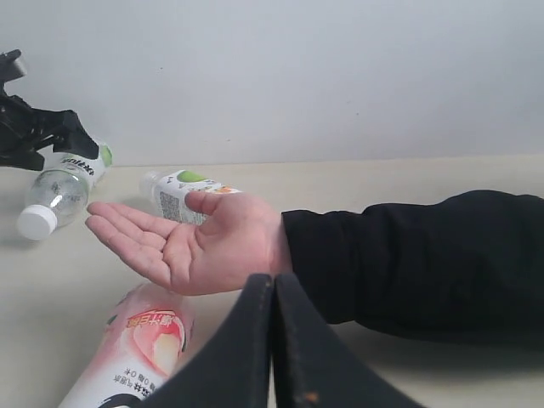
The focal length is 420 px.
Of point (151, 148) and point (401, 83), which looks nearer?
point (401, 83)

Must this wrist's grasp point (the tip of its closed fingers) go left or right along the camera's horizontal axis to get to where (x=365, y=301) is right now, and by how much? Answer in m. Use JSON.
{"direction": "right", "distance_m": 0.064}

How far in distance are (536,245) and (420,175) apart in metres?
0.372

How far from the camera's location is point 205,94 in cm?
65.0

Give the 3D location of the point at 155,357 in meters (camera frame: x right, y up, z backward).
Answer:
(-0.082, -0.120, -0.299)

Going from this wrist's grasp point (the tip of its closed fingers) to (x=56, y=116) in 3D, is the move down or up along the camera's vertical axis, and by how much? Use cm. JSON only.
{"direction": "up", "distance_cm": 11.3}

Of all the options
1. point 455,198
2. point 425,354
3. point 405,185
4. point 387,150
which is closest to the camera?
point 455,198

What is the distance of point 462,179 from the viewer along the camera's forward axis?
62.1 cm

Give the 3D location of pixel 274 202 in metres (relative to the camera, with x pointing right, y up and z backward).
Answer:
(0.006, -0.020, -0.590)

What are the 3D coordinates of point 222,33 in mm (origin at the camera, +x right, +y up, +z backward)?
(-69, 222, -603)

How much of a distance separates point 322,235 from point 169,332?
140 mm

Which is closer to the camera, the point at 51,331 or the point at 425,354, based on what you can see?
the point at 425,354

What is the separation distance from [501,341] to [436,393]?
7.0 cm

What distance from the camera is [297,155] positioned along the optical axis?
698 millimetres

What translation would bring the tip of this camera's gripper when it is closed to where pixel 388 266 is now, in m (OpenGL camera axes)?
(0.079, -0.020, -0.160)

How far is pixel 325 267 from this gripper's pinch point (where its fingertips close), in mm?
167

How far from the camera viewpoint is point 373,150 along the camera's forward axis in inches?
27.03

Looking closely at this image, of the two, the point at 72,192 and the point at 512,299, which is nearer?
the point at 512,299

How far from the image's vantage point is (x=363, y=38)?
598 millimetres

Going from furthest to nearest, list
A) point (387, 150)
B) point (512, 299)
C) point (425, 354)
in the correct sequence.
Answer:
point (387, 150) → point (425, 354) → point (512, 299)

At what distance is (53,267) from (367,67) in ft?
1.616

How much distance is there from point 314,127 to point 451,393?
43.5cm

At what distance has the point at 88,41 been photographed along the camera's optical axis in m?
0.616

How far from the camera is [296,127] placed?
671 millimetres

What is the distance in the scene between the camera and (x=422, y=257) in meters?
0.280

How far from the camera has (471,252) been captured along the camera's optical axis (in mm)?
277

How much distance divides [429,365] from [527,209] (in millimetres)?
150
